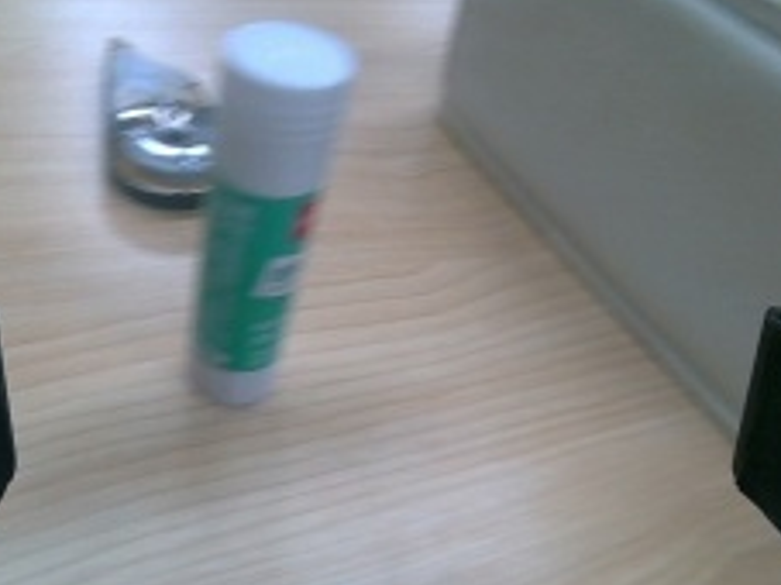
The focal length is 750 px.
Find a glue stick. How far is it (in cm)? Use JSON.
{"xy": [287, 67], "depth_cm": 14.0}
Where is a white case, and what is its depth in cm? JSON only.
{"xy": [748, 156], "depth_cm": 19.8}
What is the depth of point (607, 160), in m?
0.243
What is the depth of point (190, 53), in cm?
33.0
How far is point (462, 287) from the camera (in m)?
0.253
